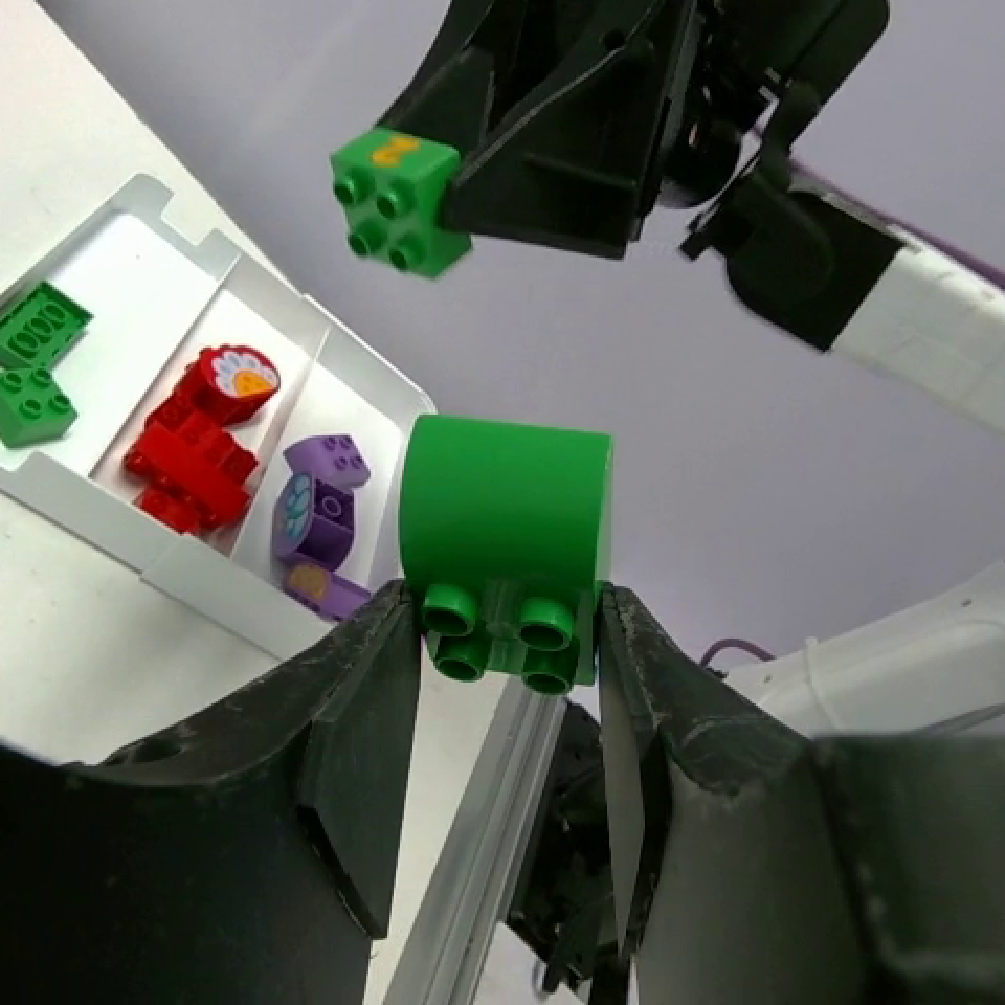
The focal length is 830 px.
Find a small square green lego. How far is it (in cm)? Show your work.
Pixel: (390, 176)
Edges: (391, 131), (408, 270)
Size in pixels = sqrt((408 - 391)^2 + (270 - 131)^2) = 140 px
Actual size ≈ 4.0 cm
Depth = focal length * actual size / size in pixels = 830 * 4.0 / 140 = 23.7 cm
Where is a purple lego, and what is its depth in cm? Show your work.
Pixel: (329, 459)
Edges: (287, 462), (365, 462)
Size in pixels = 365 - 287 = 78 px
Actual size ≈ 5.3 cm
Depth = focal length * actual size / size in pixels = 830 * 5.3 / 78 = 56.4 cm
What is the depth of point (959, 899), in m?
0.030
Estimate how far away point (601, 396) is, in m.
0.739
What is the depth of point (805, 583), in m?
0.787
